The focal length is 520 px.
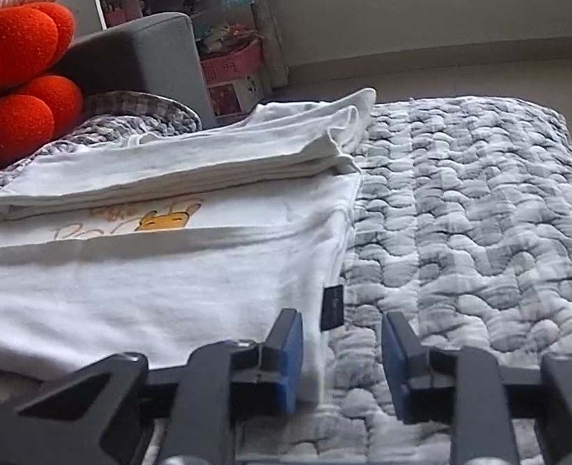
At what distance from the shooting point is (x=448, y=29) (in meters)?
2.001

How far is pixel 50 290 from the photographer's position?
312 millimetres

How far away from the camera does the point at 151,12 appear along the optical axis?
189.9cm

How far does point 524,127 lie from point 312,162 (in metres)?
0.175

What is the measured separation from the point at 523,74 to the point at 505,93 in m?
0.239

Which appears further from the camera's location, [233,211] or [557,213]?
[233,211]

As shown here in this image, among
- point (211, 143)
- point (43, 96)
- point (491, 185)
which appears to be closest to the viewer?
point (491, 185)

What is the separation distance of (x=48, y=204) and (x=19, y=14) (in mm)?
444

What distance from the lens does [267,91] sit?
2.274 meters

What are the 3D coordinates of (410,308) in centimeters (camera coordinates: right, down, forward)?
(5.5, 3.4, 22.2)

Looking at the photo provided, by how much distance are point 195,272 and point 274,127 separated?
0.203m

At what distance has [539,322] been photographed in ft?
0.625

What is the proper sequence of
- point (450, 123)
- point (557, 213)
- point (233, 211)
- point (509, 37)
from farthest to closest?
1. point (509, 37)
2. point (450, 123)
3. point (233, 211)
4. point (557, 213)

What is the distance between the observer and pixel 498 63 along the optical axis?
6.450ft

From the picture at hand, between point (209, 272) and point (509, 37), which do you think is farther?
point (509, 37)

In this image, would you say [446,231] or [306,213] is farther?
[306,213]

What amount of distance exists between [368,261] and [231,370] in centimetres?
17.9

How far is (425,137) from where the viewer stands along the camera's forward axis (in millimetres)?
383

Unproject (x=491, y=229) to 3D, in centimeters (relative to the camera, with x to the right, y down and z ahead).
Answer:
(10.8, -0.1, 25.6)

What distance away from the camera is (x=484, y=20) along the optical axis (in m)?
1.924

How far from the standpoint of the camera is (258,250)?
0.954 feet

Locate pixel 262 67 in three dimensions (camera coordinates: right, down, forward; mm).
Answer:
(-115, -741, 2245)

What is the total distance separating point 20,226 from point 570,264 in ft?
1.430
